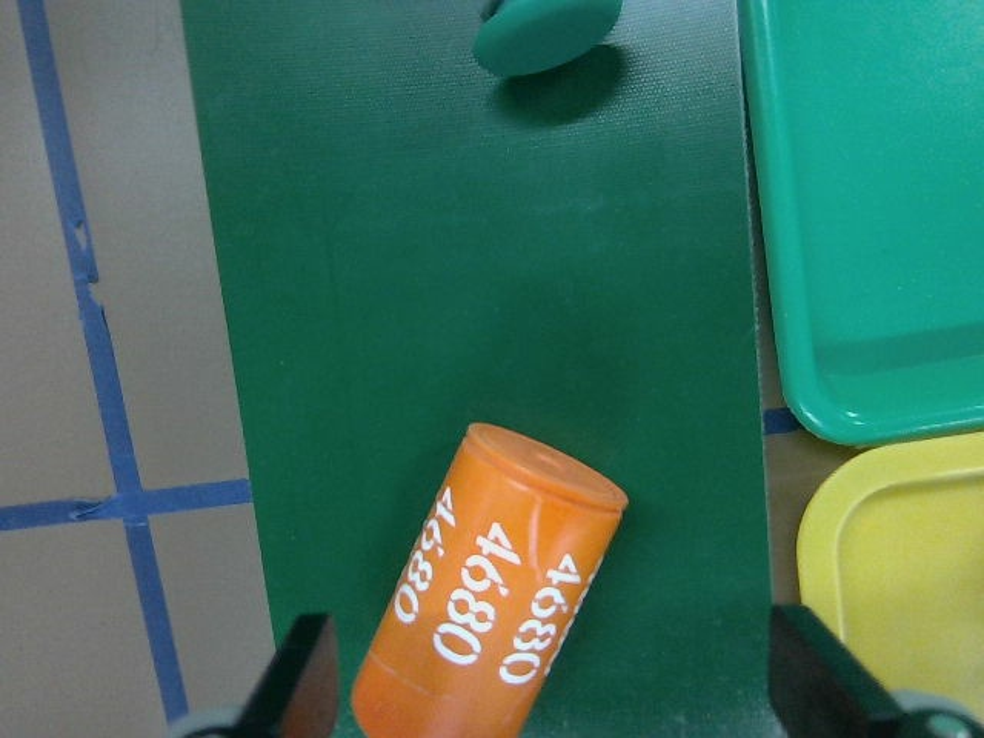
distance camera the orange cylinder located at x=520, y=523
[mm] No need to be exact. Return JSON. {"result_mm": 163}
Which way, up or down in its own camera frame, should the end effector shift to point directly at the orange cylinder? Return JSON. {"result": "up"}
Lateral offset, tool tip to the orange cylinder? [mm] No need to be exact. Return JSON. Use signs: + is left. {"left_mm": 6}
